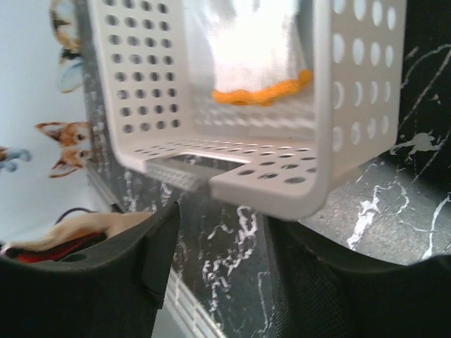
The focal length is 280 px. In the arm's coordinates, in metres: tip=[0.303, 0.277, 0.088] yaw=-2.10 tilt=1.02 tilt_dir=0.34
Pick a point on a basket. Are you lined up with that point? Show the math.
Basket: at (294, 148)
Spot straight below the gripper: (306, 181)
Gap right in the image ≈ 0.003 m
Gap up in the image ≈ 0.027 m
Image right, in the arm's axes = (cos(yaw), sin(yaw)) = (cos(-2.10), sin(-2.10)) = (-0.505, -0.863)
Image up, in the arm's axes = (-sin(yaw), cos(yaw)) = (0.863, -0.505)
Move = gap right × image right + gap up × image up = 0.003 × (-0.505, -0.863) + 0.027 × (0.863, -0.505) = (0.022, -0.016) m
New position = tip + move = (0.303, 0.277) + (0.022, -0.016) = (0.325, 0.261) m
Length of the move = √(0.022² + (-0.016)²) = 0.027 m
Lined up (within 0.02 m)? 0.027 ≥ 0.02, so no
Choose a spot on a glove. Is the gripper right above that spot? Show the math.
Glove: at (252, 36)
Spot straight below the gripper: (306, 181)
Gap right in the image ≈ -0.025 m
Gap up in the image ≈ 0.093 m
Image right, in the arm's axes = (cos(yaw), sin(yaw)) = (cos(-2.10), sin(-2.10)) = (-0.505, -0.863)
Image up, in the arm's axes = (-sin(yaw), cos(yaw)) = (0.863, -0.505)
Move = gap right × image right + gap up × image up = -0.025 × (-0.505, -0.863) + 0.093 × (0.863, -0.505) = (0.093, -0.025) m
New position = tip + move = (0.303, 0.277) + (0.093, -0.025) = (0.396, 0.252) m
Length of the move = √(0.093² + (-0.025)²) = 0.096 m
Lined up (within 0.02 m)? 0.096 ≥ 0.02, so no
